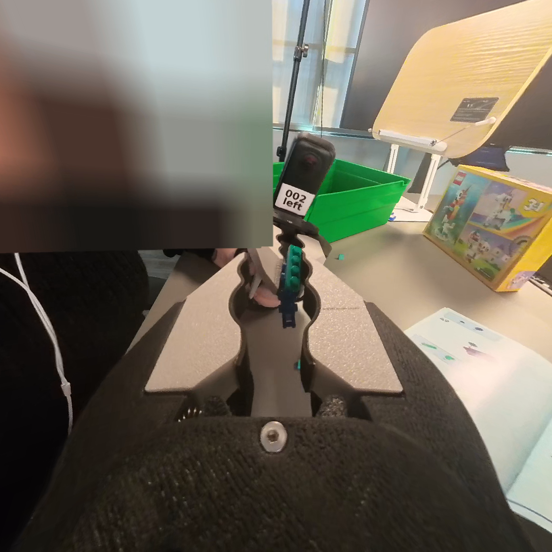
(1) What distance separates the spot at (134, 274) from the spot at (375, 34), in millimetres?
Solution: Approximately 1567 millimetres.
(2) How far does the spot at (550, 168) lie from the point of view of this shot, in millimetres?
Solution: Roughly 2762 millimetres.
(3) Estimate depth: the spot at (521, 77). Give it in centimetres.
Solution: 37.8 centimetres, roughly.
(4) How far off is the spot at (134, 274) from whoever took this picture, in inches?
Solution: Its depth is about 10.9 inches.
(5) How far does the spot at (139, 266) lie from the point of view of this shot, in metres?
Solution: That's 0.292 metres.
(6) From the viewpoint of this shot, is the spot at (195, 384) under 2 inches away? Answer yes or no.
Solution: No.
